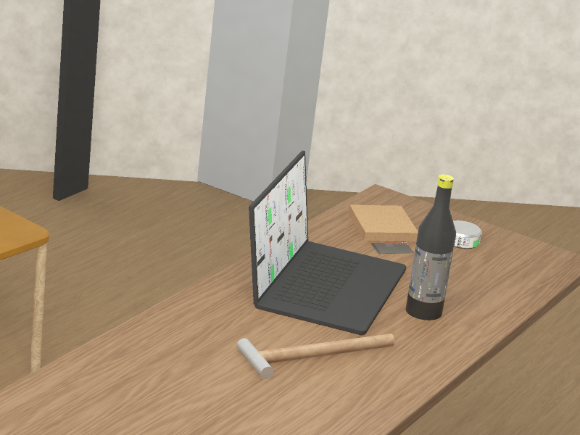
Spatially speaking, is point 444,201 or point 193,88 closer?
point 444,201

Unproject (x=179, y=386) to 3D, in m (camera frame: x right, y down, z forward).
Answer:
(-0.201, 0.307, 2.838)

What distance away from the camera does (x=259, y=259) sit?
313.2 cm

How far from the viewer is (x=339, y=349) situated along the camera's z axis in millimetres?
3003

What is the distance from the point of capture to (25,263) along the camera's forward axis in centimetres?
511.1

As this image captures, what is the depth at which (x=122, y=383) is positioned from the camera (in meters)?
2.83

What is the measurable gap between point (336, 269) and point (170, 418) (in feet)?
2.33

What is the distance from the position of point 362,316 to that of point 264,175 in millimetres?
2601

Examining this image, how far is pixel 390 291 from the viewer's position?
3267 millimetres

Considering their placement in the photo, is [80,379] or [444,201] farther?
[444,201]

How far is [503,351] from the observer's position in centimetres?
492.9

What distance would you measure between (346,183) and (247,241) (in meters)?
0.65

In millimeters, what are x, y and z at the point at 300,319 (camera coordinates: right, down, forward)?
(21, 204, 3125)

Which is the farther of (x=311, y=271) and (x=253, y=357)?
(x=311, y=271)

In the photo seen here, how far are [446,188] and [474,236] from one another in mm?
451

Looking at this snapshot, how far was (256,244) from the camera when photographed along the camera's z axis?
3107mm

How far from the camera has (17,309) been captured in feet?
15.82
